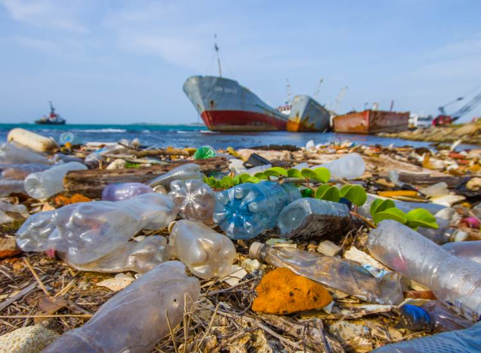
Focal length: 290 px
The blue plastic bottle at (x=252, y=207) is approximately 0.101 m in width.
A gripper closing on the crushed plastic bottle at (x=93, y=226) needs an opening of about 0.092 m.
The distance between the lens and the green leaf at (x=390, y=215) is 0.552 m.
